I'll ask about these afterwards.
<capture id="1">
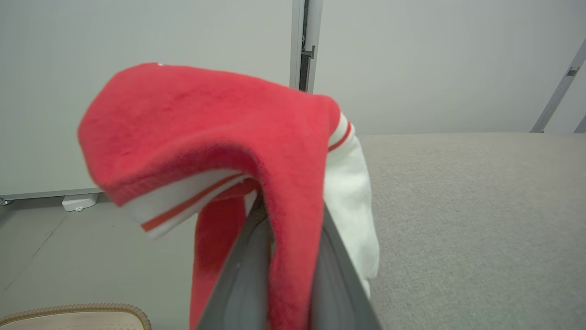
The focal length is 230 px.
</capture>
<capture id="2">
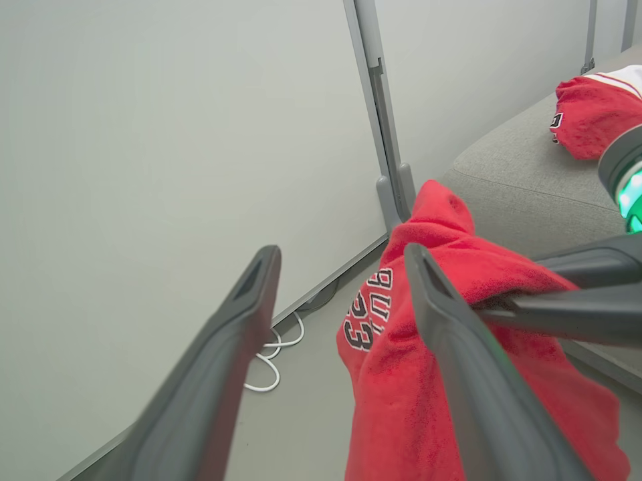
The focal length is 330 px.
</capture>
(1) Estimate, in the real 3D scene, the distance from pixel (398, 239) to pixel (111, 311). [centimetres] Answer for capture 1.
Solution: 46.1 cm
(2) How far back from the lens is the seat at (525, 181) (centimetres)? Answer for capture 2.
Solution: 43.7 cm
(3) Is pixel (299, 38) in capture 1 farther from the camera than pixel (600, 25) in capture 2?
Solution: No
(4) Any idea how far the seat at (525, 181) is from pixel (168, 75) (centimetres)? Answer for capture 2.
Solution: 54.9 cm
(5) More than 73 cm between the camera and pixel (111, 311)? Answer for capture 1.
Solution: No
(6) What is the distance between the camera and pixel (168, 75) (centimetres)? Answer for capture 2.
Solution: 50.0 cm
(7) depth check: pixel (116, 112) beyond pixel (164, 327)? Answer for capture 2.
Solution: No
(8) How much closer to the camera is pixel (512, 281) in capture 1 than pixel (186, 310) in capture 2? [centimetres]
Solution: 44.9 cm
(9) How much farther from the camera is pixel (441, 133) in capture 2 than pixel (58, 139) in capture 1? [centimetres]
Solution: 26.4 cm
